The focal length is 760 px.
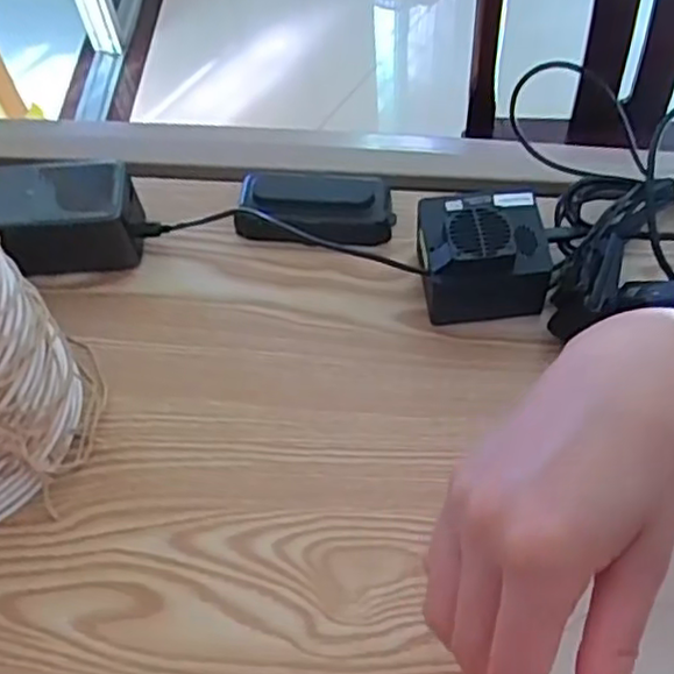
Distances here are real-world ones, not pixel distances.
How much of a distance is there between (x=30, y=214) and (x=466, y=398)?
0.29 metres

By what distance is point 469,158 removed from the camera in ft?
1.97

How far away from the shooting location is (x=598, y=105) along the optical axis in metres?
1.11

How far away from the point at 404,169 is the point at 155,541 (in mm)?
332

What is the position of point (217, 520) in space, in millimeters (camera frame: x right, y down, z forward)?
(-68, 105, 432)

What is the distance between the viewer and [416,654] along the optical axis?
14.98 inches

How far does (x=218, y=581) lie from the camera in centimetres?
41.1

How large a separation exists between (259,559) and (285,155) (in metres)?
0.32

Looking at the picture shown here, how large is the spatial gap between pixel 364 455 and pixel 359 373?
2.31 inches

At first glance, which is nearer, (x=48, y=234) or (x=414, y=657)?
(x=414, y=657)

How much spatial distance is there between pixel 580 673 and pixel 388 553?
0.662 ft

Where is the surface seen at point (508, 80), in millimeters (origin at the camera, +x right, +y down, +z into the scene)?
(517, -758, 2368)

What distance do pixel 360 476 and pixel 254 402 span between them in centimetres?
8.3

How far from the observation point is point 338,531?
42.3 cm

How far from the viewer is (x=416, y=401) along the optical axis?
469mm

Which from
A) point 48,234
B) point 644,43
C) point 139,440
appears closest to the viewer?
point 139,440

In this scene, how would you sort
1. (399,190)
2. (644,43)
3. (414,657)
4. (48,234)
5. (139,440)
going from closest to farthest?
(414,657)
(139,440)
(48,234)
(399,190)
(644,43)

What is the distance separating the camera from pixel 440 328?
1.638ft

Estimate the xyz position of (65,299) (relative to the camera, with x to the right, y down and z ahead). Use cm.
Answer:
(-17.9, -2.2, 53.4)

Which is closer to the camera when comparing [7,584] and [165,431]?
[7,584]

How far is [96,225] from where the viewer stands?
50.8 cm

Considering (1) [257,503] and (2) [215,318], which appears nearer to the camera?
(1) [257,503]

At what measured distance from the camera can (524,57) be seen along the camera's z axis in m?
2.38
